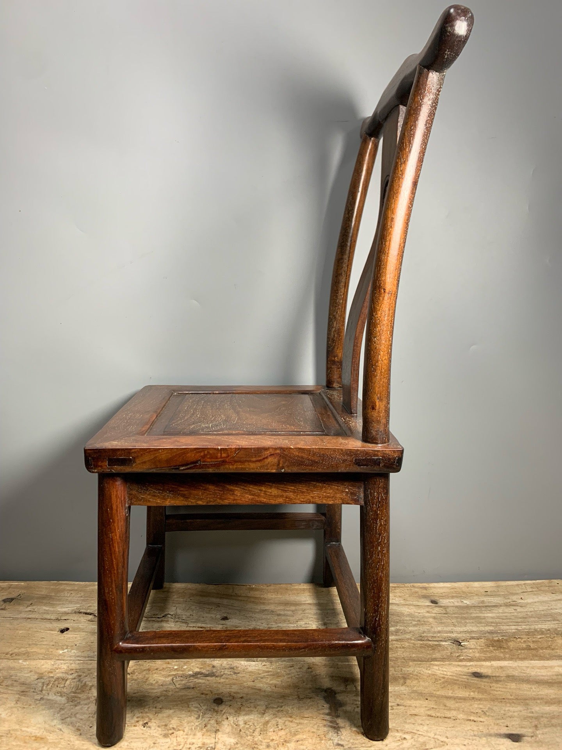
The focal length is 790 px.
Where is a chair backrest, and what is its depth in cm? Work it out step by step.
Position in the image: (392, 224)
Edges: (365, 440), (452, 5)
Apparent size = √((452 − 365)² + (440 − 5)²) = 444 px
Real size ≈ 42.6 cm
Depth = focal length × real size ÷ apparent size = 790 × 42.6 ÷ 444 = 75.8 cm
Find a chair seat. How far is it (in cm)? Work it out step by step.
Position in the image: (237, 433)
Edges: (98, 433), (395, 440)
Apparent size = √((395 − 98)² + (440 − 433)²) = 297 px
Real size ≈ 29.8 cm
Depth = focal length × real size ÷ apparent size = 790 × 29.8 ÷ 297 = 79.3 cm
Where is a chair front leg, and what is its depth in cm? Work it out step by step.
Position in the image: (112, 607)
Edges: (109, 744), (112, 476)
Apparent size = √((112 − 109)² + (744 − 476)²) = 268 px
Real size ≈ 26.0 cm
Depth = focal length × real size ÷ apparent size = 790 × 26.0 ÷ 268 = 76.6 cm
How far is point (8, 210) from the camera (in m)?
1.028
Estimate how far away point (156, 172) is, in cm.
102.6
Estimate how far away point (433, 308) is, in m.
1.070
